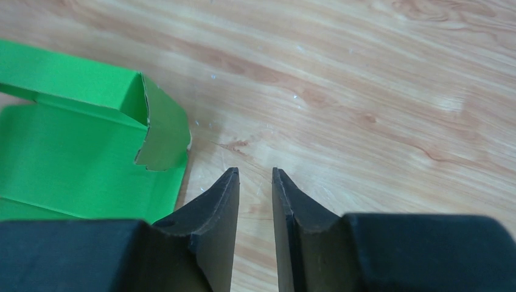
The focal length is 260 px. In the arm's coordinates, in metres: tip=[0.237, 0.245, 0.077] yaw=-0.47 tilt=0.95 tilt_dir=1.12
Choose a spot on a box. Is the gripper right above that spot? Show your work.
Box: pixel (79, 151)
Where the gripper would land: (250, 172)
Offset right in the image ≈ -0.141 m
Offset up in the image ≈ 0.018 m
Image right, in the arm's axes = (cos(yaw), sin(yaw)) = (cos(-0.47), sin(-0.47)) = (0.892, -0.453)
Image up, in the arm's axes = (-sin(yaw), cos(yaw)) = (0.453, 0.892)
Move = offset right * image right + offset up * image up = -0.141 * (0.892, -0.453) + 0.018 * (0.453, 0.892) = (-0.118, 0.080) m
New position = tip + move = (0.237, 0.245) + (-0.118, 0.080) = (0.119, 0.325) m
Length of the move = sqrt((-0.118)^2 + 0.080^2) = 0.143 m
Lined up (within 0.02 m)? 0.143 >= 0.02, so no
